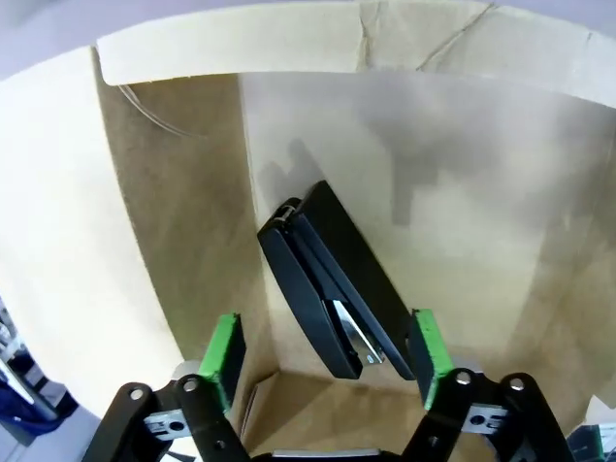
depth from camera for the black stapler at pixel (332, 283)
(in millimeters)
It's roughly 168 millimeters from the lens.
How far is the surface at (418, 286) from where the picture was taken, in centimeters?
19 centimeters or so.
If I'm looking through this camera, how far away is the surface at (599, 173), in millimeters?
Maybe 123 millimeters.
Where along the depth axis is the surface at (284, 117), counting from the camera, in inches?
Around 6 inches.
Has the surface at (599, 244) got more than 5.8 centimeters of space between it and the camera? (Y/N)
Y
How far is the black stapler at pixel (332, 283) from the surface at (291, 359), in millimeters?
My estimate is 110 millimeters.
